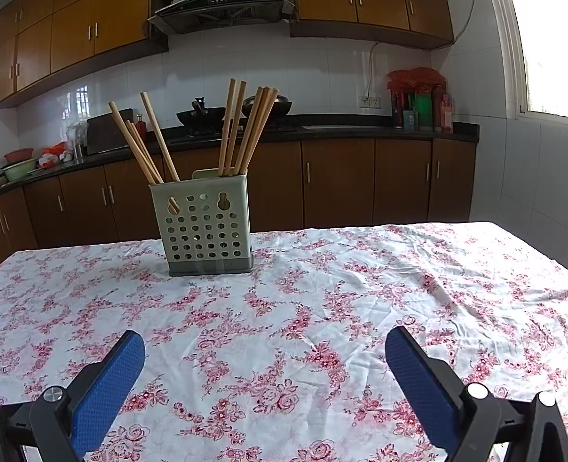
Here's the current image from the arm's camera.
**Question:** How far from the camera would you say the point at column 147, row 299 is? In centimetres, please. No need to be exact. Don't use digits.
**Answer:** thirty-four centimetres

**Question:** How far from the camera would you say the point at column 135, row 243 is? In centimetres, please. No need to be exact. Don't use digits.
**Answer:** fifty-two centimetres

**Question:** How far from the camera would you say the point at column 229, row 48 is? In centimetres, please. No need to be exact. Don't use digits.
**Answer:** one hundred seventy centimetres

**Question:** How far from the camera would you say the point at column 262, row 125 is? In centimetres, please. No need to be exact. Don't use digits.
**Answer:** thirty-two centimetres

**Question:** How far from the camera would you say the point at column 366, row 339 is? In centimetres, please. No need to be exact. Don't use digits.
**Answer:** twenty-seven centimetres

